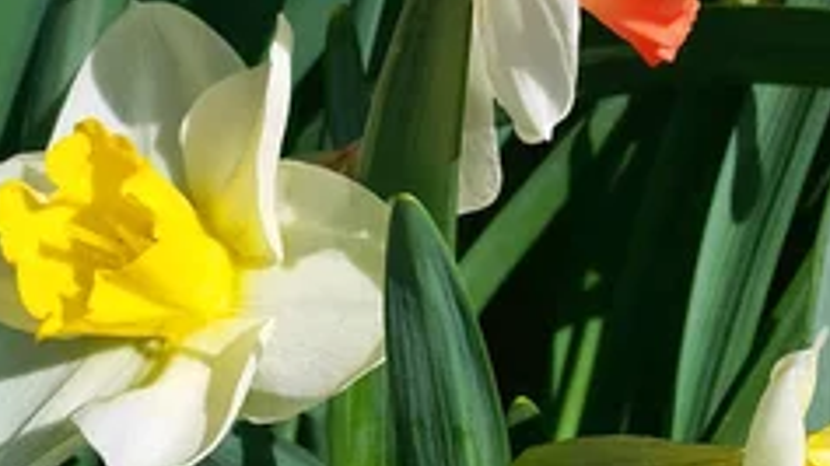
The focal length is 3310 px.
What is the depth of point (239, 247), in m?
0.48
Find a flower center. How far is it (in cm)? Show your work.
Pixel: (110, 247)
Opposite edges: (5, 183), (225, 317)
Apparent size = sqrt((225 - 5)^2 + (317 - 183)^2) = 258 px
True size: about 3.6 cm
Distance = focal length * true size / apparent size = 3310 * 3.6 / 258 = 46.2 cm
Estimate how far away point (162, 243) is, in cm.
46.3
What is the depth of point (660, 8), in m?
0.45
